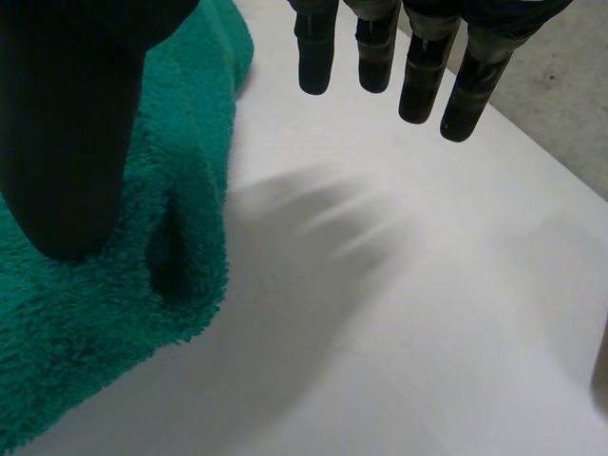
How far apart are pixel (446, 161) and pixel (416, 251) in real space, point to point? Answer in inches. Around 6 inches, point to point.
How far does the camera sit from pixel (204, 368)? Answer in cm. About 15 centimeters from the camera.
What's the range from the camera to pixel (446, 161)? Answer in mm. Roughly 364 millimeters from the viewpoint.
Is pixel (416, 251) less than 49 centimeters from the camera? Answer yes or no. yes
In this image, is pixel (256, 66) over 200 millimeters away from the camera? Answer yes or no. yes
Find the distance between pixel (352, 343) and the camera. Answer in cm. About 18 centimeters.
